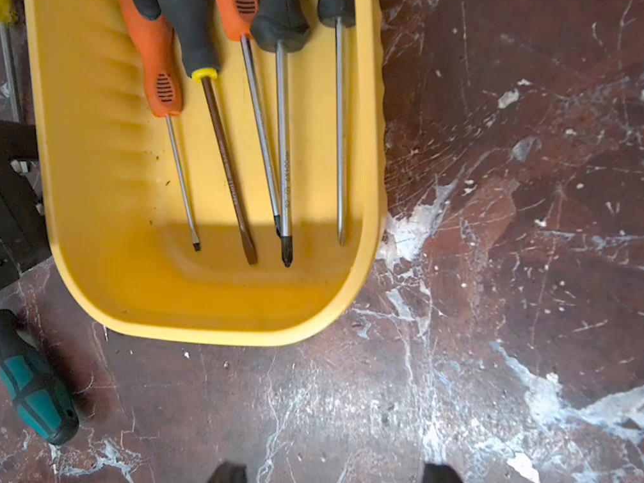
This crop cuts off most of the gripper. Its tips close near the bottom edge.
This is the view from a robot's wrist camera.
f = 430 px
Looking at the image, how far left or right of the fingertips is the box at (197, 313)?
A. left 6.3 cm B. right 6.3 cm
A
How far must I push the gripper forward so the fingertips line up with the box at (197, 313)?
A. 19.3 cm B. 2.8 cm C. 5.3 cm D. 10.1 cm
D
